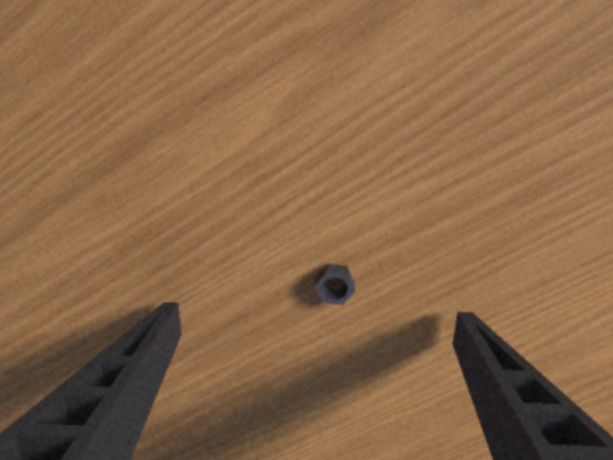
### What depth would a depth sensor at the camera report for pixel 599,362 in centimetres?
13.7 centimetres

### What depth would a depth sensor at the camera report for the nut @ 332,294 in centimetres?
13.0 centimetres

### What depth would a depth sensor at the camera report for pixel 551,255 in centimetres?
12.5 centimetres

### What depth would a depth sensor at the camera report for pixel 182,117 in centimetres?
11.5 centimetres

